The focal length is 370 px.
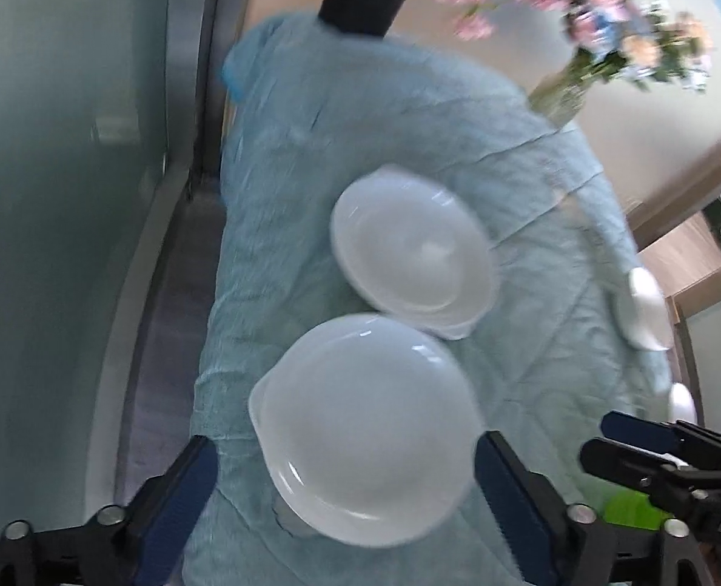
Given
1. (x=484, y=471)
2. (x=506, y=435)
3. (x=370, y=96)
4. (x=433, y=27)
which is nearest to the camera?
(x=484, y=471)

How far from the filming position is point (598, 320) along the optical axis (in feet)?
1.135

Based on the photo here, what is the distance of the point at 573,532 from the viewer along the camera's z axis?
5.7 cm

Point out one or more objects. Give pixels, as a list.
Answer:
- glass wall (11, 218)
- black flowerpot (363, 5)
- glass vase (557, 96)

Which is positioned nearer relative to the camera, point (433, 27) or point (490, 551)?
point (490, 551)

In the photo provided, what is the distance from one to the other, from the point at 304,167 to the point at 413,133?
141 mm

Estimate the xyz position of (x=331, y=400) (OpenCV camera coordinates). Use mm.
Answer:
(-17, 63, 212)

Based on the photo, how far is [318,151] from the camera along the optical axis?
0.301 metres

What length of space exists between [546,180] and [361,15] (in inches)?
13.39

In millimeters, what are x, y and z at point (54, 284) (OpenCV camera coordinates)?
(-473, -29, 435)

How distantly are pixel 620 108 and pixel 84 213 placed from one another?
114.5 cm

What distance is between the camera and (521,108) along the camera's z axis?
52.5cm

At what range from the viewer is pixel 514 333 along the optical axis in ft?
0.946

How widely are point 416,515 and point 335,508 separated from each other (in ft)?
0.173

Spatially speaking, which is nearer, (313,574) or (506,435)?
(313,574)

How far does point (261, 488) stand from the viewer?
0.575 feet

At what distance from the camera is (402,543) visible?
18.5 centimetres

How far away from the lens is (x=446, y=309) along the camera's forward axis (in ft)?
0.893
